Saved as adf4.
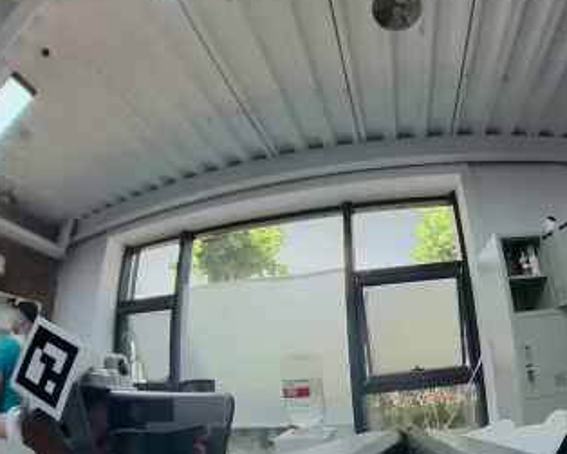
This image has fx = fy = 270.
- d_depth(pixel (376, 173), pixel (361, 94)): 0.31 m.
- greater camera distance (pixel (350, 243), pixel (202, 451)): Pixel (350, 243).
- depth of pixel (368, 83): 1.80 m.
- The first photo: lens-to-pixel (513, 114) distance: 1.64 m.
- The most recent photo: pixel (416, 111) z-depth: 1.90 m.
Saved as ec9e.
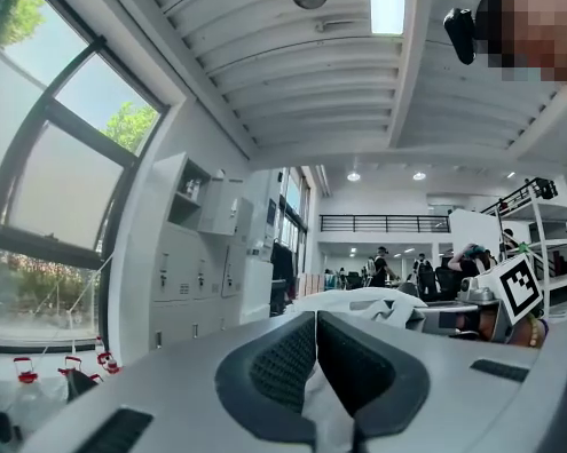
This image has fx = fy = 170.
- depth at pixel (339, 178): 4.73 m.
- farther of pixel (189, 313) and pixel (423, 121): Pixel (423, 121).
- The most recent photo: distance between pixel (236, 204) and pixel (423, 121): 2.30 m.
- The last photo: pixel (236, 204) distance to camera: 1.25 m.
